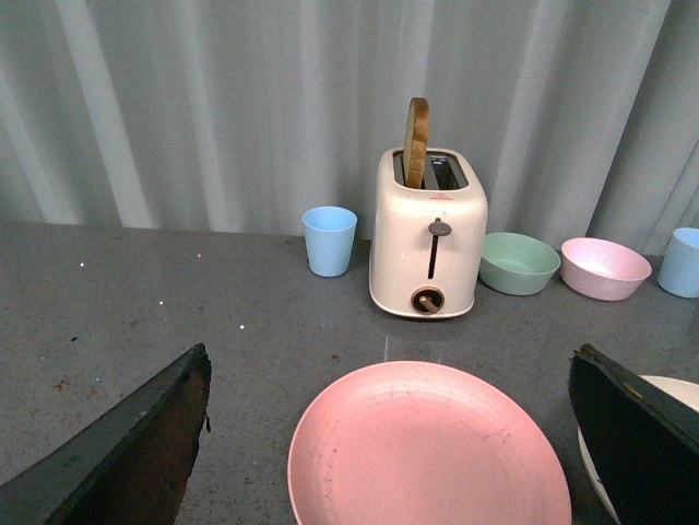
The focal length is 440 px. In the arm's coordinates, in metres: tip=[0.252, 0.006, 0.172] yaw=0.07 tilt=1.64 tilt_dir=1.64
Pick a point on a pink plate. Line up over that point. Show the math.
Pink plate: at (429, 448)
Where the gripper would land: below the image
Offset right in the image ≈ 0.074 m
Offset up in the image ≈ 0.205 m
Image right, in the arm's axes = (cos(yaw), sin(yaw)) = (cos(0.07), sin(0.07)) = (0.998, 0.070)
Image up, in the arm's axes = (-sin(yaw), cos(yaw)) = (-0.070, 0.998)
Move = offset right × image right + offset up × image up = 0.074 × (0.998, 0.070) + 0.205 × (-0.070, 0.998) = (0.060, 0.210) m
Target = tip + move = (0.252, 0.006) + (0.060, 0.210) = (0.312, 0.216) m
Length of the move = √(0.060² + 0.210²) = 0.218 m
Lined up already (within 0.02 m)? 0.218 ≥ 0.02, so no
